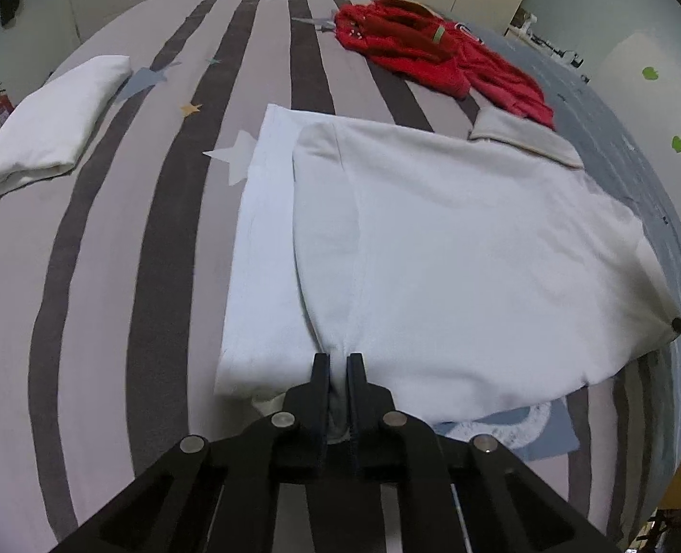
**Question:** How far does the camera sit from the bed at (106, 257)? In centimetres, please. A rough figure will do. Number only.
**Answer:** 16

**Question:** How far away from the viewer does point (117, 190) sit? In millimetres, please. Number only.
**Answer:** 180

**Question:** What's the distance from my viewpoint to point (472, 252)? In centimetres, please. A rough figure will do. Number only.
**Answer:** 19

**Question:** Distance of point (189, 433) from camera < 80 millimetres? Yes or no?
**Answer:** No

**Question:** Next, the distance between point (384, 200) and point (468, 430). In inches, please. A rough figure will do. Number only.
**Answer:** 6

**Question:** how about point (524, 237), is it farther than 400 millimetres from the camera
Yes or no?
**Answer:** No

